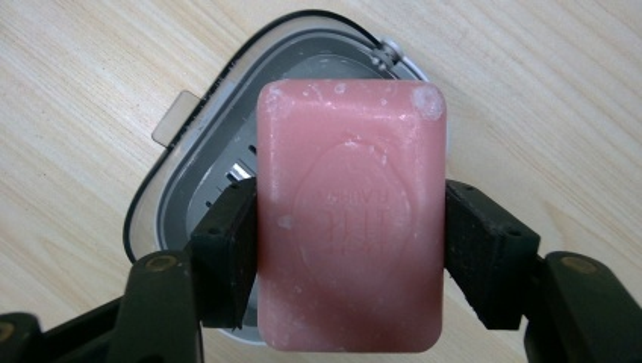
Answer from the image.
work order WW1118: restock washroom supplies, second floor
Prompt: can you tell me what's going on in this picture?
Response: a black gripper is holding a bar of soap above an open soap dish on a light wooden surface.

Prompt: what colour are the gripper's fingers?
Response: black

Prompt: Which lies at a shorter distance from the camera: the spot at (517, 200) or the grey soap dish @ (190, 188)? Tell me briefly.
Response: the grey soap dish @ (190, 188)

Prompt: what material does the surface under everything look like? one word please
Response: wood

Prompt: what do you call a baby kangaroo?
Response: a joey

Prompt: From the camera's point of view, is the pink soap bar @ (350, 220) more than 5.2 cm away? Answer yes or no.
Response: Yes.

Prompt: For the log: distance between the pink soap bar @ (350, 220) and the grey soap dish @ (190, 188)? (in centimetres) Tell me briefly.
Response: Somewhere around 9.6 cm.

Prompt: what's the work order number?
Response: WW1118

